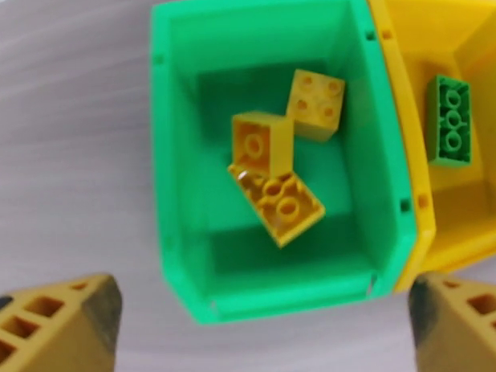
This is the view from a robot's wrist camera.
### Quick check: fingertips to the yellow bin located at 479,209, along the approach axis, how far, in cm? Return JSON.
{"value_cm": 10.6}

### What three-part shift, in the hand's frame, reaches the yellow brick located at 315,105, in cm? Return JSON. Count left and up and forward as positive.
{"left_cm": -3.2, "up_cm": 1.1, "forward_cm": 12.3}

### How long is a straight line from the fingertips to the green studded plastic brick located at 448,128, in cm? Return JSON.
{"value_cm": 18.7}

### Side offset from my fingertips to the yellow bin, in cm? Return JSON. Positive means left.
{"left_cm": -17.4}

